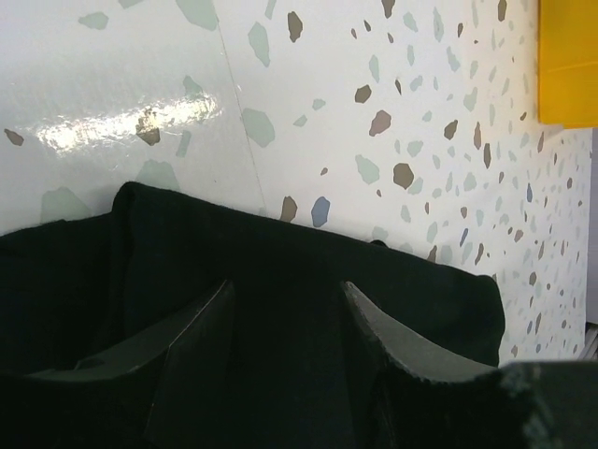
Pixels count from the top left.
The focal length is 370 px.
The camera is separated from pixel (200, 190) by 14.5 cm.
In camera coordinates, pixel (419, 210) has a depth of 24.2 cm.
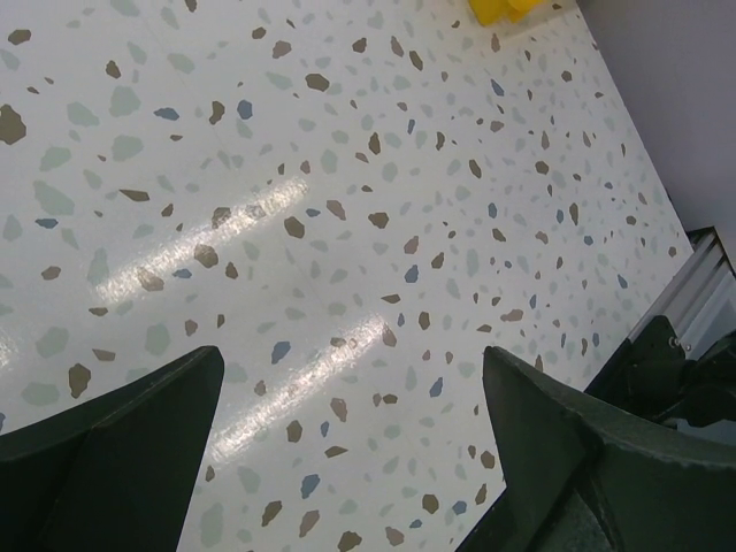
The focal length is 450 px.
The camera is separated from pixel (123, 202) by 29.9 cm.
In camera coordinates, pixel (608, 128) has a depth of 56.6 cm.
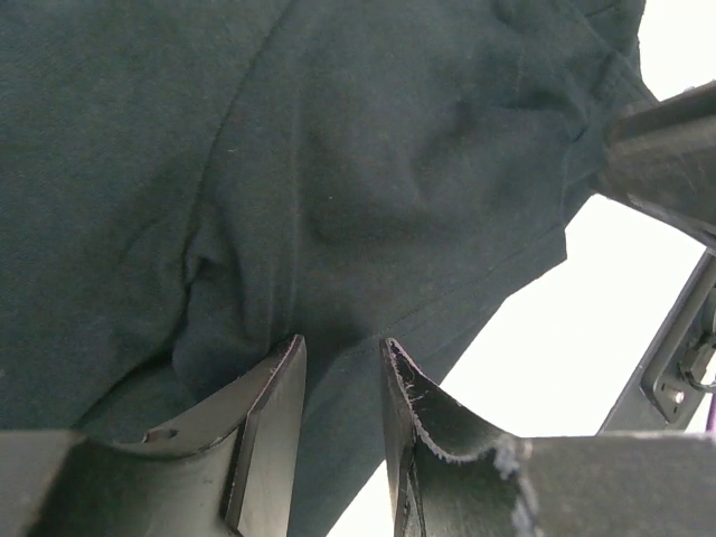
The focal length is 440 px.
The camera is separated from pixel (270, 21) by 11.2 cm.
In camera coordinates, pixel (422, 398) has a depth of 8.9 cm.
